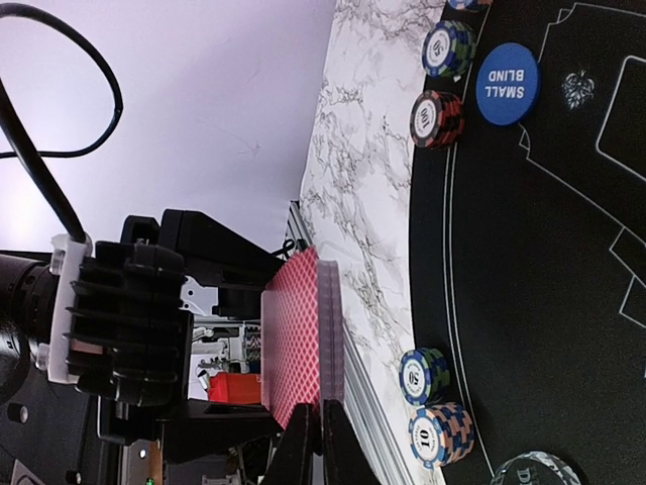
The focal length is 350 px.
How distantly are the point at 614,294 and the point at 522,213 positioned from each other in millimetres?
66

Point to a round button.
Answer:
(541, 473)

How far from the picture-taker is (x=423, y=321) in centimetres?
24.0

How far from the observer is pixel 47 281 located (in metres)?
0.132

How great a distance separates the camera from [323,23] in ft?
1.635

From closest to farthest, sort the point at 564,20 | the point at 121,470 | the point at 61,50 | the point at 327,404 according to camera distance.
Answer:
1. the point at 327,404
2. the point at 564,20
3. the point at 61,50
4. the point at 121,470

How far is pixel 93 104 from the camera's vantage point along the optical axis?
488 millimetres

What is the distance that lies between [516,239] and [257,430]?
15.8 cm

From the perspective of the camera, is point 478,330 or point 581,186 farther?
point 478,330

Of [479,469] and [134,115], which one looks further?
[134,115]

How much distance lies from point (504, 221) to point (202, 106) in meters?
0.525

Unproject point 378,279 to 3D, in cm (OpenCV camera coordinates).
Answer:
(5.9, 3.7, 32.0)

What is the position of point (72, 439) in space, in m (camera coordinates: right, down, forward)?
(-3.165, 2.598, 3.252)

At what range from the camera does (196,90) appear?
526 millimetres

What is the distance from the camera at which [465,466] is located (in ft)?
0.571

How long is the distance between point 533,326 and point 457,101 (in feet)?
0.472

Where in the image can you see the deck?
(302, 338)

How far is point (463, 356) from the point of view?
0.195 m

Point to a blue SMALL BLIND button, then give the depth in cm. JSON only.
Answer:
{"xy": [508, 83], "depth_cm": 15.6}

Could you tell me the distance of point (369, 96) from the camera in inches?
13.59
